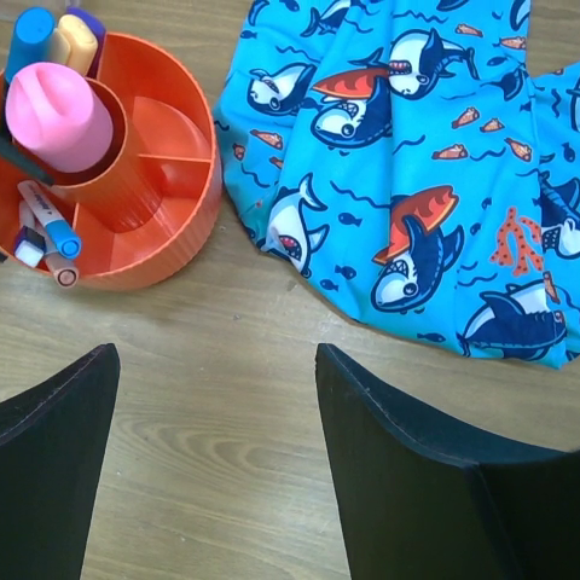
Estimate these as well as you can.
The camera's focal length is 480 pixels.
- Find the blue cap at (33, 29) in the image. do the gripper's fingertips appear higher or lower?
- lower
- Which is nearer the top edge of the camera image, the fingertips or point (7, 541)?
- the fingertips
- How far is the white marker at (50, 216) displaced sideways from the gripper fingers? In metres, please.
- left: 0.098 metres
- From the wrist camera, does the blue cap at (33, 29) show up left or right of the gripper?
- left
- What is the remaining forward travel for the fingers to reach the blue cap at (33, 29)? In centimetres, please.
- approximately 15.8 centimetres
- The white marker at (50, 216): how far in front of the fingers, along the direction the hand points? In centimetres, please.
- approximately 12.7 centimetres
